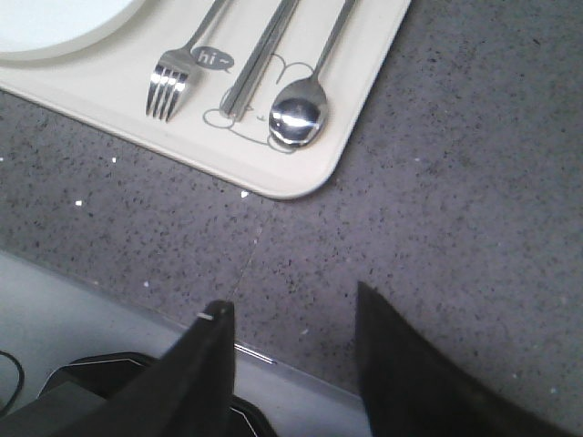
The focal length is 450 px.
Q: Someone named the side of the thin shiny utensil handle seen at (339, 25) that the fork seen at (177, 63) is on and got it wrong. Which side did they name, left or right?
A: Right
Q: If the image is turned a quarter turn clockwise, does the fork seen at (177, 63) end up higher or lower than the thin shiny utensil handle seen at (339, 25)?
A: Higher
